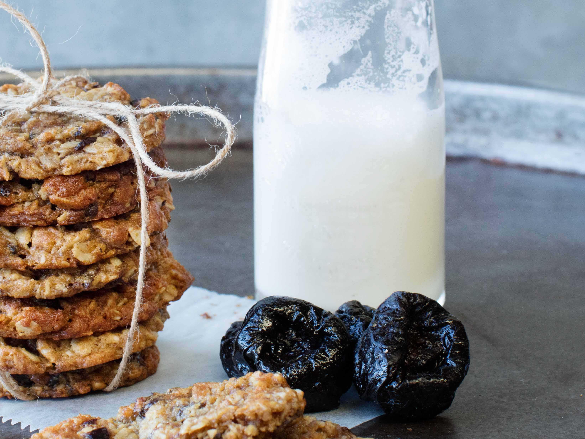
The length of the dried prune located at column 293, row 348 is what (cm)?
3 cm.
